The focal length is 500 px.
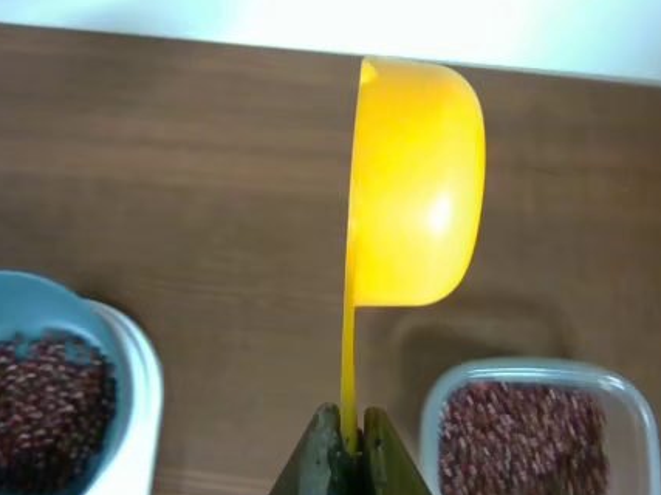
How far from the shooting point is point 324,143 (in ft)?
1.54

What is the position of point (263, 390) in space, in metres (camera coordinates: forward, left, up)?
(0.412, 0.053, -0.116)

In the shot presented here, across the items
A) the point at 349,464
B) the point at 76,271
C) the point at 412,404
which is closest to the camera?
the point at 349,464

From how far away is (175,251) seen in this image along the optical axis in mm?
442

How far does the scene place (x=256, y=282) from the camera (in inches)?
17.12

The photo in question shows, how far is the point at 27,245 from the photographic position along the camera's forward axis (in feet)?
1.45

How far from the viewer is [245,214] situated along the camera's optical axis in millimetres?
451

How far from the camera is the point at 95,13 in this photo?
1.547 ft

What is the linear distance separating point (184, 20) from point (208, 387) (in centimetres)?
33.0

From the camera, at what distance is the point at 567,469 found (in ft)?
1.18

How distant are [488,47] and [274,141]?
218 millimetres

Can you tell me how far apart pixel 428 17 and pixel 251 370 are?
33.7 cm

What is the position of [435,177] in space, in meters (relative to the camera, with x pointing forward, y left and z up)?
(0.103, -0.022, 0.014)

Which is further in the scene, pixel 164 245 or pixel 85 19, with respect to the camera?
pixel 85 19

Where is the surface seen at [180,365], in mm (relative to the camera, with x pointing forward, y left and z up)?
(417, 122, -97)

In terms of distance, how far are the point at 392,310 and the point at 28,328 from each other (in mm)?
280

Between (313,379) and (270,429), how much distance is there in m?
0.05

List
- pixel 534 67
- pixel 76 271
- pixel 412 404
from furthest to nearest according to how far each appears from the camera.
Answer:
pixel 534 67
pixel 76 271
pixel 412 404

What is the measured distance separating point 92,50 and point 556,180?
0.46 meters

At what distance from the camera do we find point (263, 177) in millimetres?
459

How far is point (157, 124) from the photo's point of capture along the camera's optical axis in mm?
473

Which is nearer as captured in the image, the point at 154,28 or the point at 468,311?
the point at 468,311
